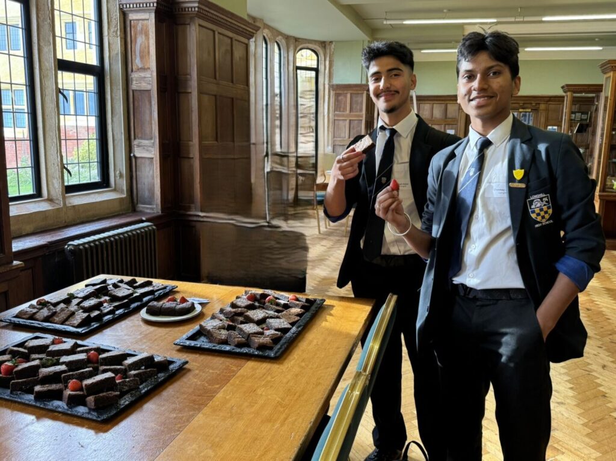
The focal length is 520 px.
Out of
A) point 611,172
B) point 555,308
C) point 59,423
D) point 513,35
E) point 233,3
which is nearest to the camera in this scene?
point 59,423

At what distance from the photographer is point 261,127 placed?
406 inches

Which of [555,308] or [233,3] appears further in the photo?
[233,3]

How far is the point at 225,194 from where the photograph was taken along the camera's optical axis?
18.7 feet

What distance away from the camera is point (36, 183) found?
4.16 m

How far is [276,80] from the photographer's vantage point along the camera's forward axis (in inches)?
456

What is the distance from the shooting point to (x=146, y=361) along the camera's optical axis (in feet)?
5.05

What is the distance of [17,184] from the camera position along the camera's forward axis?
3998 millimetres

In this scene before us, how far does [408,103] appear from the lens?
2238 millimetres

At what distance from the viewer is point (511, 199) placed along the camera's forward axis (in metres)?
1.58

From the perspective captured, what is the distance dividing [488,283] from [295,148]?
2607 mm

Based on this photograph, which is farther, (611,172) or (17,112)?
(611,172)

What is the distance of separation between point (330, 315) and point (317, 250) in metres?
5.74

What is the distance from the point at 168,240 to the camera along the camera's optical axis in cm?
518

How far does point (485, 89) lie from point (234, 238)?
4.04 meters

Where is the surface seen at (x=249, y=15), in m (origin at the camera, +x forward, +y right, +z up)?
(9.89, -1.12, 4.10)

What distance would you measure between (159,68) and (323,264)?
10.8 ft

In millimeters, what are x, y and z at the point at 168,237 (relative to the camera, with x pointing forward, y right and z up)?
(5184, -1390, -72)

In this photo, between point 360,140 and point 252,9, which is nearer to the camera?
point 360,140

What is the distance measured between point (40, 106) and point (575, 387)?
14.3 ft

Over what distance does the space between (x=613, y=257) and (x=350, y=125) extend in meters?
6.89

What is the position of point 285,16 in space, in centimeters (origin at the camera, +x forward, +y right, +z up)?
(998, -43, 412)

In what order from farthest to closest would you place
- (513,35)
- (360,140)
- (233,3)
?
(513,35), (233,3), (360,140)
